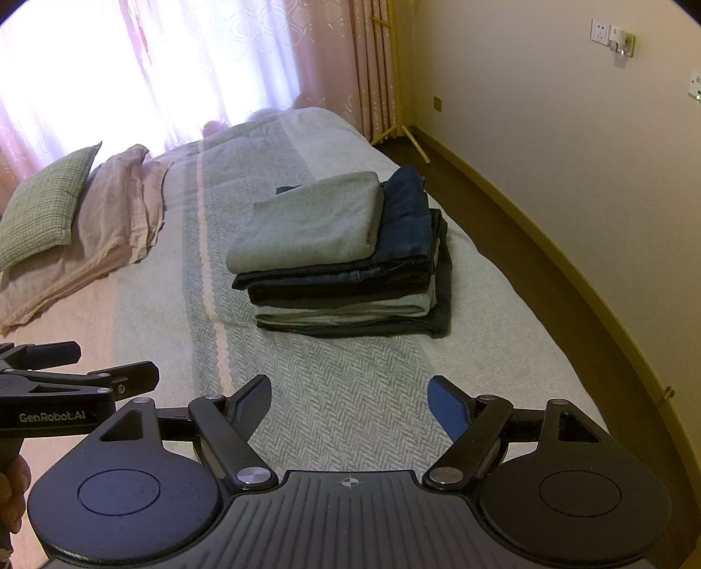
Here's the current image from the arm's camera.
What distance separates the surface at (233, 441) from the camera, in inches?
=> 2.8 in
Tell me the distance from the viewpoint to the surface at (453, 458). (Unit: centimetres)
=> 6.4 cm
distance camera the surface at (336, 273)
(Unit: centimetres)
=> 39.7 cm
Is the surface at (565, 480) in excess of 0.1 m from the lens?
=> no
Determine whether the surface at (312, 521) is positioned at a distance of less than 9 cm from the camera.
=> yes
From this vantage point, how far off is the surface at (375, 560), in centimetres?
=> 3.8 cm
